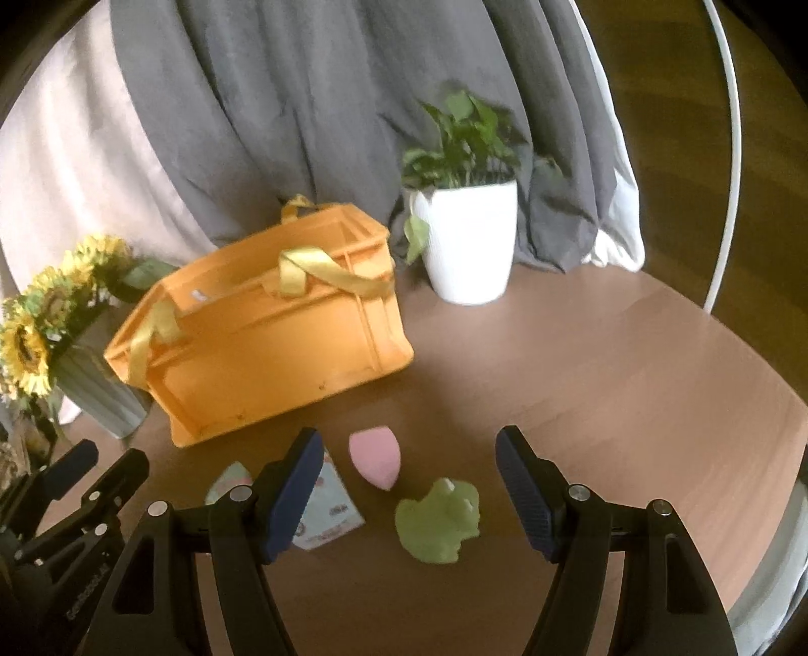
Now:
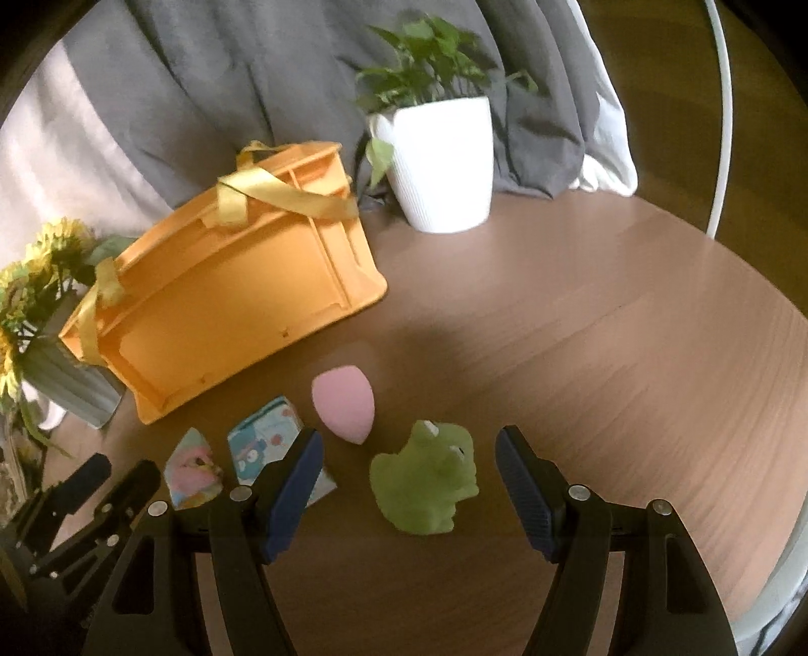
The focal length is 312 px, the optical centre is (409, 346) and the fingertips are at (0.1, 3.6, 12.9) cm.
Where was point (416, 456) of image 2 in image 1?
[433, 501]
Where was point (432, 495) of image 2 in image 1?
[443, 533]
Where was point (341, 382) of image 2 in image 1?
[375, 440]
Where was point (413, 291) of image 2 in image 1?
[435, 359]
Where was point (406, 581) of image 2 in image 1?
[418, 599]
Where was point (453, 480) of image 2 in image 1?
[460, 523]
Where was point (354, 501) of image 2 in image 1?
[379, 535]
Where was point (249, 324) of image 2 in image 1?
[289, 375]
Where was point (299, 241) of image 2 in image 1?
[344, 310]
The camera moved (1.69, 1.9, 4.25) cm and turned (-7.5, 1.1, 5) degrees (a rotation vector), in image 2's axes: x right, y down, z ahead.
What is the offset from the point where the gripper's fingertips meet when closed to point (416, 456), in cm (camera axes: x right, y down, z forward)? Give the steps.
In image 1: (433, 501)
Lens distortion: too large to triangulate
Depth ≈ 13.7 cm
Right of the camera ≈ 0.3 cm
Down from the camera ≈ 5.0 cm
Offset = (right, down, depth) - fingertips = (0.3, 5.0, 13.7) - (0.1, 3.6, 12.9) = (0.2, 1.4, 0.8) cm
Between the fingers? maybe
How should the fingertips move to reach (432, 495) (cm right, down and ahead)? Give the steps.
In image 1: (443, 533)
Lens distortion: too large to triangulate
Depth ≈ 13.0 cm
Right of the camera ≈ 1.1 cm
Down from the camera ≈ 6.8 cm
Offset = (right, down, depth) - fingertips = (1.1, 6.8, 13.0) - (0.1, 3.6, 12.9) = (1.0, 3.2, 0.1) cm
Between the fingers? no
